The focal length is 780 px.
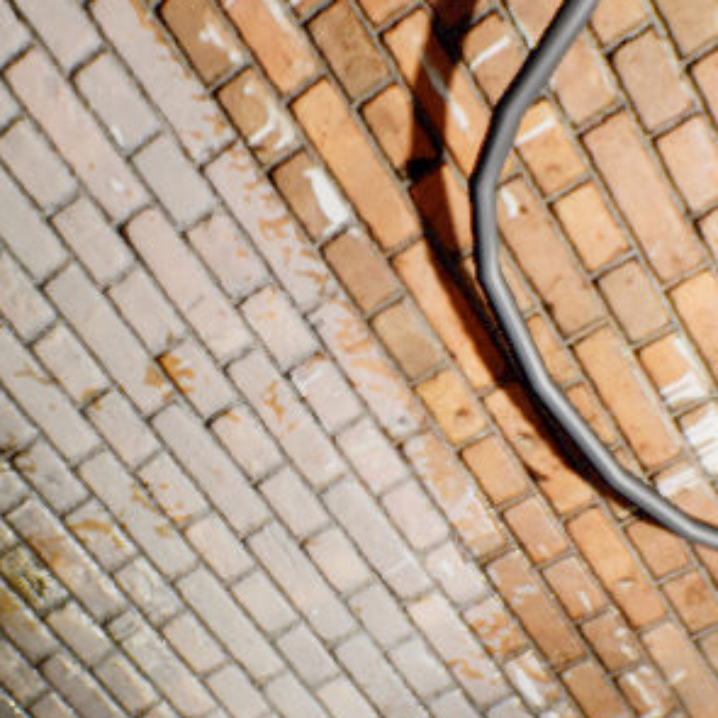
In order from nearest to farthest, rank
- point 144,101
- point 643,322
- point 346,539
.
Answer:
point 144,101 → point 643,322 → point 346,539

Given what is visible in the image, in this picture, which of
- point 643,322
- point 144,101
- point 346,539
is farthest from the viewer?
point 346,539

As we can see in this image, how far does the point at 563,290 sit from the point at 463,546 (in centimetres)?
55

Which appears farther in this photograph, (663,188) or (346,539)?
(346,539)

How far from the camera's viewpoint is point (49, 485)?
1520 millimetres

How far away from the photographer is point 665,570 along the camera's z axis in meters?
1.57

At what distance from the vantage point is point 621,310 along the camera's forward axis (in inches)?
55.3

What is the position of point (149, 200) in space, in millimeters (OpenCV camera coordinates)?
(-369, -276, 1359)

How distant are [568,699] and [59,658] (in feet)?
3.60

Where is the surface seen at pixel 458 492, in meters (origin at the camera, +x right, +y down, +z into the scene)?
(0.19, 0.26, 1.53)

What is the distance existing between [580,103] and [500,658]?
1.11 metres

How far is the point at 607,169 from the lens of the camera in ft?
4.34

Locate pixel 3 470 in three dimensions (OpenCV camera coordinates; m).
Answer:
(-0.71, 0.22, 1.51)

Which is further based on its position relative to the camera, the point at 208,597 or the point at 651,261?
the point at 208,597

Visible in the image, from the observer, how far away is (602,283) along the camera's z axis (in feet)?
4.56

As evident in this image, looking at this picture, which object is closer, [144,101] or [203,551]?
[144,101]

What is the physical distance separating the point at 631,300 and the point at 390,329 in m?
0.43

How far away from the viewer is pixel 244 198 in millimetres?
1359

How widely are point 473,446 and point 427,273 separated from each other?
349mm

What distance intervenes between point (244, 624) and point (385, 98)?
1077mm

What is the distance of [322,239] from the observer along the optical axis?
1.38 meters

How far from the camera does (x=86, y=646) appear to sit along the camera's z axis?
1629 millimetres

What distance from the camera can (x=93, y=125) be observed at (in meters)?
1.32
